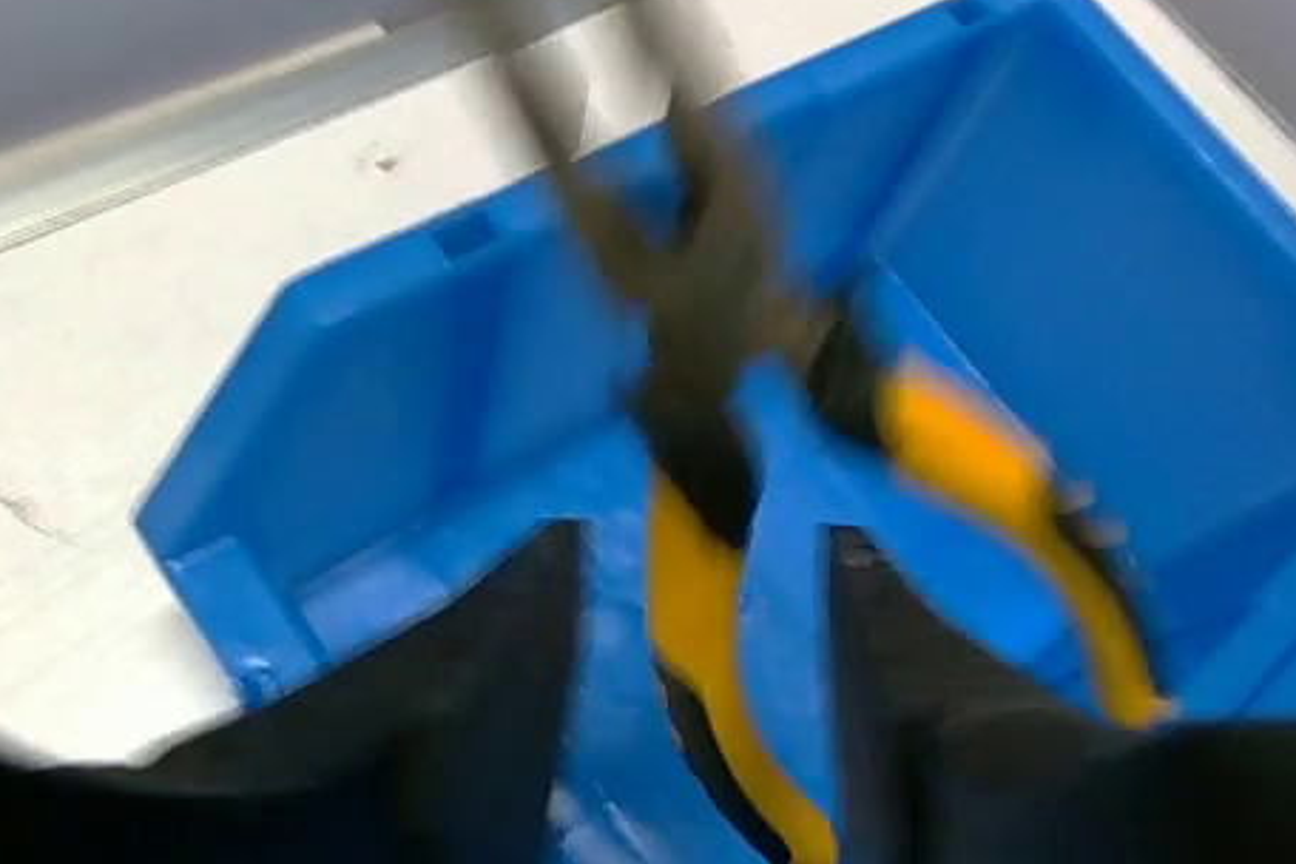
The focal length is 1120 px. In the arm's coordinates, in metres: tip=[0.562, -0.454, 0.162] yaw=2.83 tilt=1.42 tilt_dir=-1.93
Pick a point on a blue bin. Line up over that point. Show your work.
Blue bin: pixel (279, 441)
Spot straight below the gripper: (546, 769)
Gap right in the picture ≈ -0.063 m
Gap up in the picture ≈ 0.034 m
Picture right, in the arm's axes = (cos(yaw), sin(yaw)) = (cos(2.83), sin(2.83)) = (-0.952, 0.307)
Picture up, in the arm's axes = (-sin(yaw), cos(yaw)) = (-0.307, -0.952)
Move = gap right × picture right + gap up × picture up = -0.063 × (-0.952, 0.307) + 0.034 × (-0.307, -0.952) = (0.050, -0.052) m
Target = tip + move = (0.562, -0.454) + (0.050, -0.052) = (0.612, -0.506) m
Distance to move = √(0.050² + (-0.052)²) = 0.072 m
Lined up before moving (within 0.02 m)? 0.072 ≥ 0.02, so no
